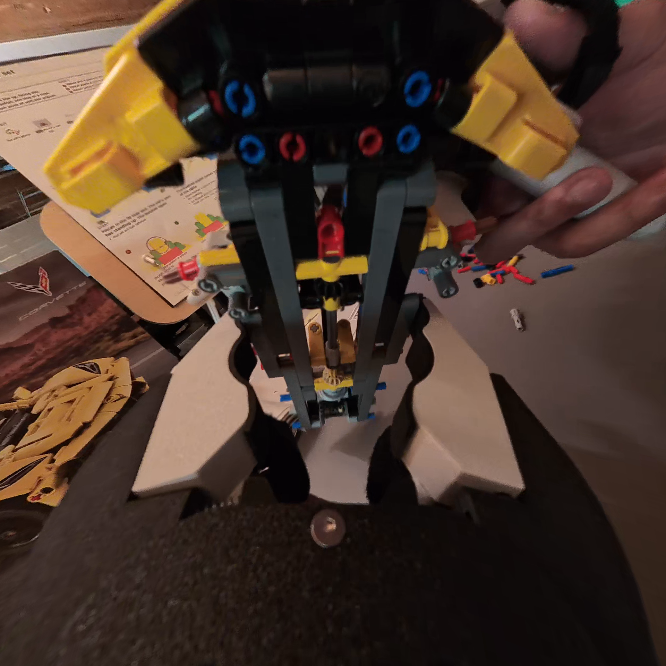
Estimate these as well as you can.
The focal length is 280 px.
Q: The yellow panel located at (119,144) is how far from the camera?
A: roughly 5.9 cm
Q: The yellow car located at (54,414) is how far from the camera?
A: roughly 29.4 cm
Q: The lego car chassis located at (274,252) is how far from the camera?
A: roughly 8.3 cm
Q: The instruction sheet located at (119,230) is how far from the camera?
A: roughly 41.6 cm
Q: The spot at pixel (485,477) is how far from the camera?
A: roughly 6.1 cm
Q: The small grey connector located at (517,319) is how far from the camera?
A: roughly 24.2 cm
